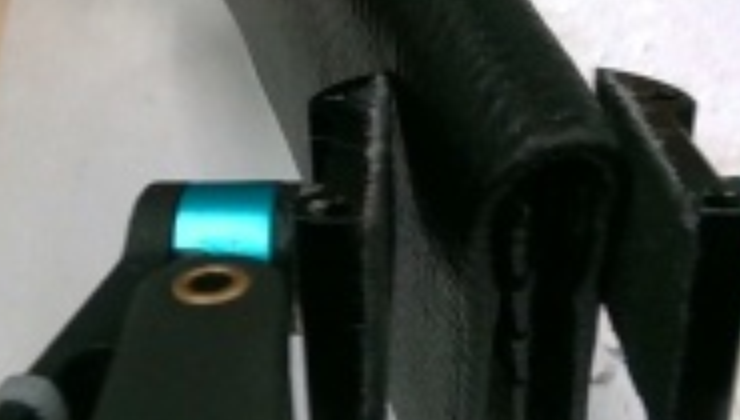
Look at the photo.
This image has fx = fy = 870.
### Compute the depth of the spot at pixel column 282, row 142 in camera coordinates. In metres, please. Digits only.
0.240

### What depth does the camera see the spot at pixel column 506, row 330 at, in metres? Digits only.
0.106

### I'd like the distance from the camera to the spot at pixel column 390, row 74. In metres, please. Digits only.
0.116

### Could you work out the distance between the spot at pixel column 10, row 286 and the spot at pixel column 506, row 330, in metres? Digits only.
0.145

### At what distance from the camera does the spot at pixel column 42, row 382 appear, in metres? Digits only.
0.076

